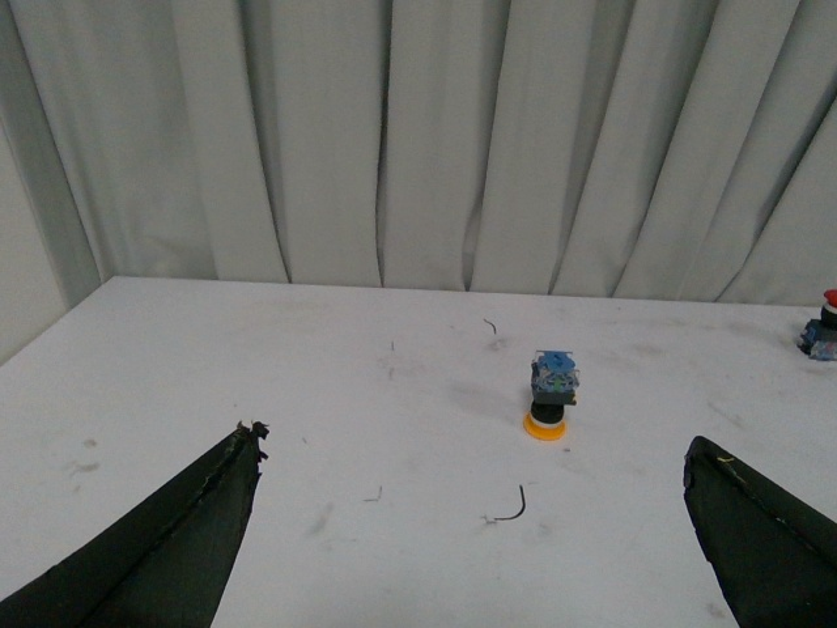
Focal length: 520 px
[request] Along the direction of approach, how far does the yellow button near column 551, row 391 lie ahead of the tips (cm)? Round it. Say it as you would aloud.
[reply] Twenty-eight centimetres
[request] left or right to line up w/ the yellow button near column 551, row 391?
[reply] Right
